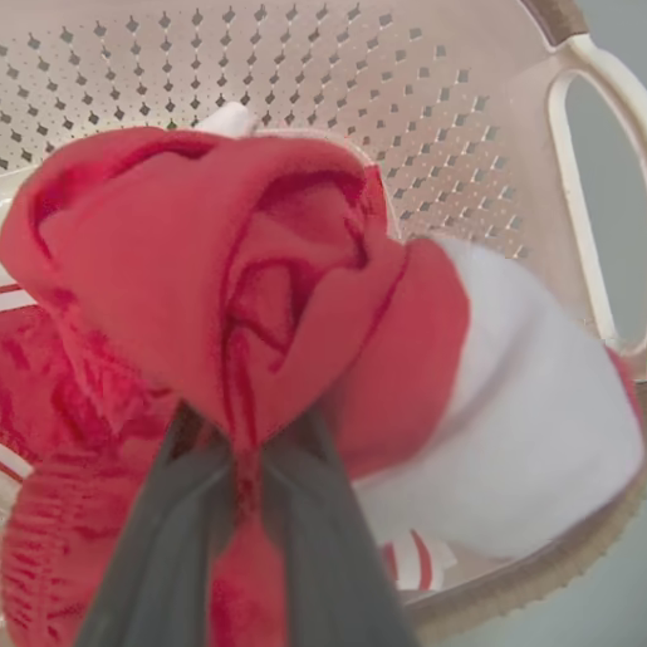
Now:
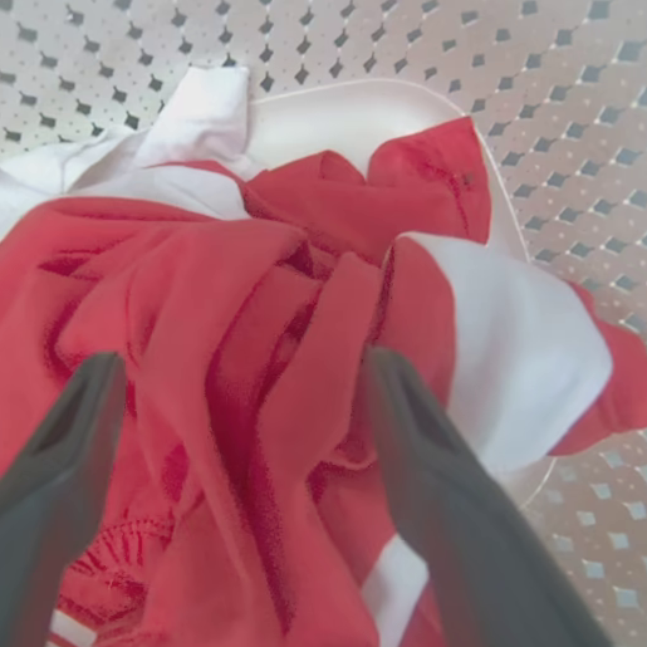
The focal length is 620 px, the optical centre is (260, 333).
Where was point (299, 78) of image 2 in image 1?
[264, 120]
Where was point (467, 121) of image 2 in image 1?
[376, 168]
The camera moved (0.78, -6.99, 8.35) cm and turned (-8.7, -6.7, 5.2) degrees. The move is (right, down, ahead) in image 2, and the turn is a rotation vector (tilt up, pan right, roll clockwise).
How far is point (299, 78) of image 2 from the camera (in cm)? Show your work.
In image 1: (264, 120)
Lens distortion: small
Without the rotation = (264, 120) rotated by (8.7, 6.7, -5.2) degrees = (314, 4)
Parallax in y = 4 − 78 = -74 px
Pixels from centre = 4 − 333 = -329 px
Depth = (focal length × move down − pixels from centre × move ahead) ÷ parallax = (620 × (-6.99) − (-329) × 8.35) ÷ (-74) = (-4333.8 − (-2747.15)) ÷ (-74) = -1586.65 ÷ (-74) = 21.4 cm
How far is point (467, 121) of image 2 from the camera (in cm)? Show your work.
In image 1: (376, 168)
Lens distortion: small
Without the rotation = (376, 168) rotated by (8.7, 6.7, -5.2) degrees = (441, 41)
Parallax in y = 41 − 121 = -80 px
Pixels from centre = 41 − 333 = -292 px
Depth = (focal length × move down − pixels from centre × move ahead) ÷ parallax = (620 × (-6.99) − (-292) × 8.35) ÷ (-80) = (-4333.8 − (-2438.2)) ÷ (-80) = -1895.6 ÷ (-80) = 23.7 cm
